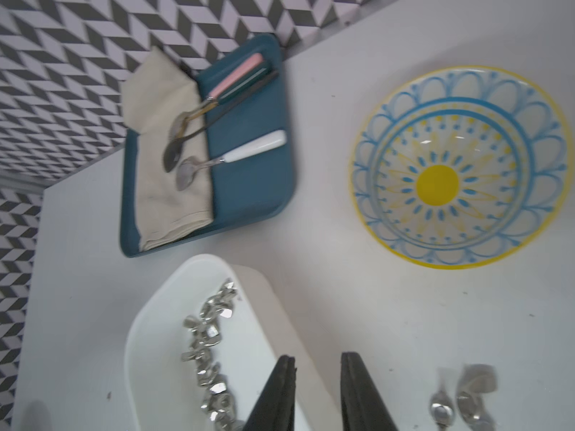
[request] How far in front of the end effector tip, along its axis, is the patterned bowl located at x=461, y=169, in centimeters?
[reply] ~11.8 cm
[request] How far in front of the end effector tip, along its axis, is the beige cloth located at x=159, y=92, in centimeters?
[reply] ~31.3 cm
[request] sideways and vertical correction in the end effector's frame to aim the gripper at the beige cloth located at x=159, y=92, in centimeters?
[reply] 19.5 cm left, 8.9 cm up
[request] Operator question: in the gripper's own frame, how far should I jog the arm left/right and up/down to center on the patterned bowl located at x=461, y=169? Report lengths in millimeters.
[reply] 120 mm right, 39 mm up
